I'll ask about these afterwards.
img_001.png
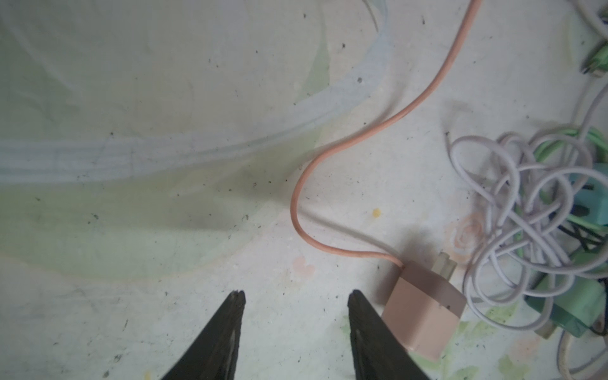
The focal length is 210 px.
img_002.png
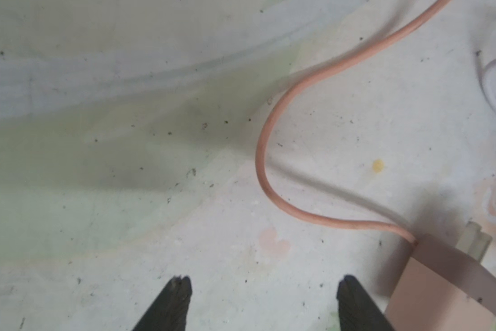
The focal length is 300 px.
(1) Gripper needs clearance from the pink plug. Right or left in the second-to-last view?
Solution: left
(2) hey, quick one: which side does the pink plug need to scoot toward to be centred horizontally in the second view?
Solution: left
